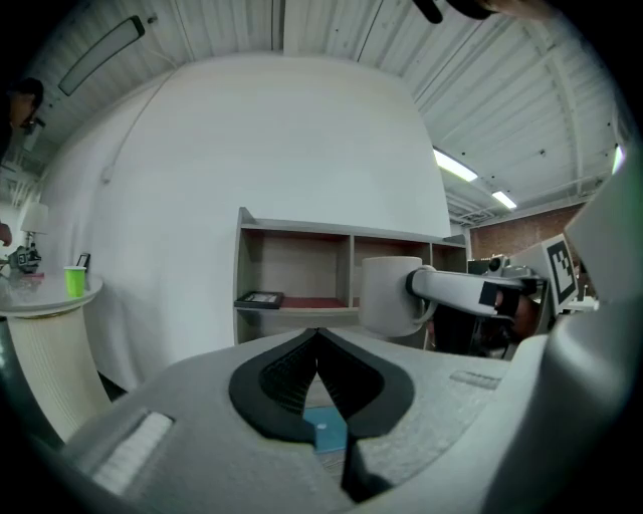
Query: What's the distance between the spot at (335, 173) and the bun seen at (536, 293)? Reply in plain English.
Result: I'd need a view that shows the bun, and this one doesn't.
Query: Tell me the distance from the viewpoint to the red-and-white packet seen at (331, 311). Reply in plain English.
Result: I can't find the red-and-white packet in this picture.
